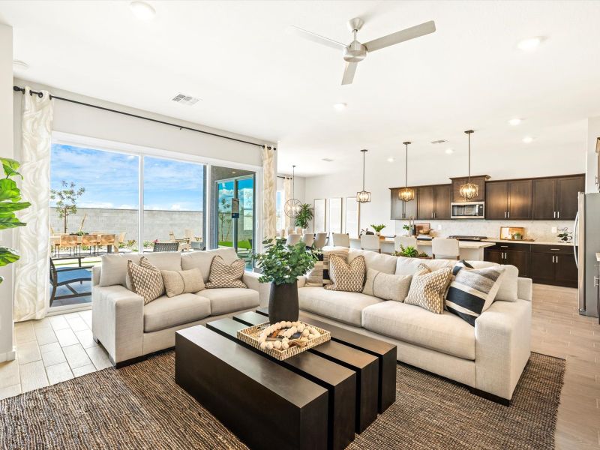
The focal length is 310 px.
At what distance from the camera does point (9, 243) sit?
9.41 feet

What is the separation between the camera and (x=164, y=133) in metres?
5.01

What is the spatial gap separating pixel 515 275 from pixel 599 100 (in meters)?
3.15

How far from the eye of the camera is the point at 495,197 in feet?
23.1

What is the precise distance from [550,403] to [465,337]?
2.27 feet

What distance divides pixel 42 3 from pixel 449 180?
7901 mm

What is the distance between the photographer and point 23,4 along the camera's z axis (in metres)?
2.45

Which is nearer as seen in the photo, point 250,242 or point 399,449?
point 399,449

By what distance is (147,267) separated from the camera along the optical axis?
3.22 metres

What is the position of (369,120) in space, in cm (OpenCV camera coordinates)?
(112, -169, 500)

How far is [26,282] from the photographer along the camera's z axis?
3.79 metres

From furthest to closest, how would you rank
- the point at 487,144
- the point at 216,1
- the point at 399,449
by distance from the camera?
the point at 487,144 → the point at 216,1 → the point at 399,449

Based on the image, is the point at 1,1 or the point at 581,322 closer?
the point at 1,1

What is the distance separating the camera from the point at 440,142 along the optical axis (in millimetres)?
6293

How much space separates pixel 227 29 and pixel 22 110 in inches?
116

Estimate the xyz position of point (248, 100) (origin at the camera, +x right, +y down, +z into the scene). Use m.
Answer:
(-0.71, -1.73, 4.27)

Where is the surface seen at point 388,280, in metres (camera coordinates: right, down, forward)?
(0.92, 0.57, 3.21)

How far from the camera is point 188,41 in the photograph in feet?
9.44

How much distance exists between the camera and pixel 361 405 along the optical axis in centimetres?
181

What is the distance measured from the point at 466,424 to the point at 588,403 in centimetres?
102

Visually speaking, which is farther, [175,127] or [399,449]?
[175,127]

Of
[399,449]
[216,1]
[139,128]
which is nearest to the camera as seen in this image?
[399,449]

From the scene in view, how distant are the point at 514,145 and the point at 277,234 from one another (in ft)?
18.1
